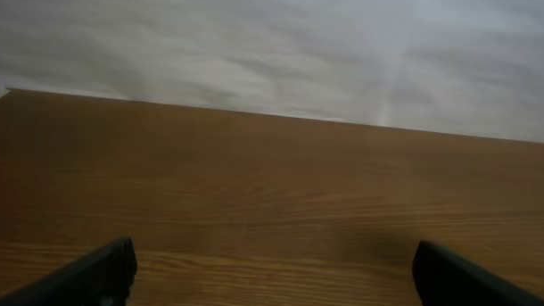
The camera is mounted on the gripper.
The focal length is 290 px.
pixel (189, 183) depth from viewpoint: 0.405 m.
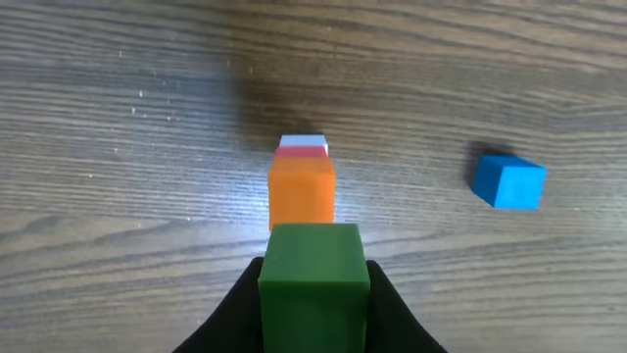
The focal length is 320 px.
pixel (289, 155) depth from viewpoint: 0.149 m.
